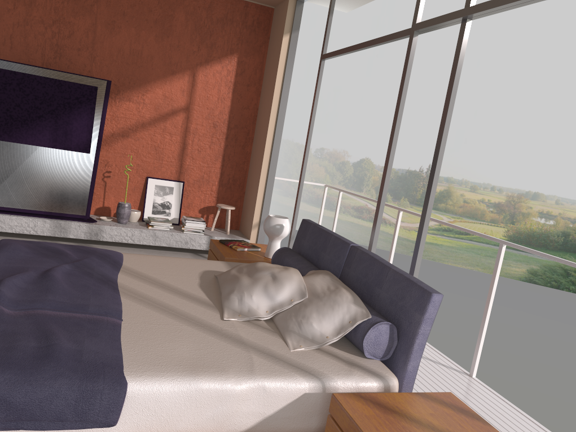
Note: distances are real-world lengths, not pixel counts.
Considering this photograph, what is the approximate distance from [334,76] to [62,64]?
18.4 meters

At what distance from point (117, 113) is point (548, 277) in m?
19.5

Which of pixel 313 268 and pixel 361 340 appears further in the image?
pixel 313 268

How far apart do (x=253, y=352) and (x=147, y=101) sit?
15.0 ft

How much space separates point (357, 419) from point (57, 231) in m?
4.59

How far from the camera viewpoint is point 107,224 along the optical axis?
223 inches

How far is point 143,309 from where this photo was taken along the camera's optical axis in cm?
245

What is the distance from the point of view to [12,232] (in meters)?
5.27

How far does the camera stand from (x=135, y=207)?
6190 millimetres

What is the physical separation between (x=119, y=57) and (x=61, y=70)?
65cm

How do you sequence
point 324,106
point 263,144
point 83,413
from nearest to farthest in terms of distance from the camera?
point 83,413, point 263,144, point 324,106

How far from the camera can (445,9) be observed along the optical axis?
21.0m

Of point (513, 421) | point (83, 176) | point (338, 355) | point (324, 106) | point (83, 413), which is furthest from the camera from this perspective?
point (324, 106)

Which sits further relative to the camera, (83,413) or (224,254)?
(224,254)

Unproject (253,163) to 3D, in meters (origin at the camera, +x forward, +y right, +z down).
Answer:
(6.39, -0.44, -0.67)

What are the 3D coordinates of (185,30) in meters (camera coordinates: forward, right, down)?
(6.00, -1.23, -2.22)

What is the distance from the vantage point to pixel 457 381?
347cm

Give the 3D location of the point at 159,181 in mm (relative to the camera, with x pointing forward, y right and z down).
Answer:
(6211, -1590, -431)

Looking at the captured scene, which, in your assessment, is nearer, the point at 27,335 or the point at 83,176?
the point at 27,335

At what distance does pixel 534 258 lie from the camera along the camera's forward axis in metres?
20.5

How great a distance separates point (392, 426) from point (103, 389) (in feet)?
3.32

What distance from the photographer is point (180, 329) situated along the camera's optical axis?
2.28 meters

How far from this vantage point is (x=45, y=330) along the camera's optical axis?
6.40 feet
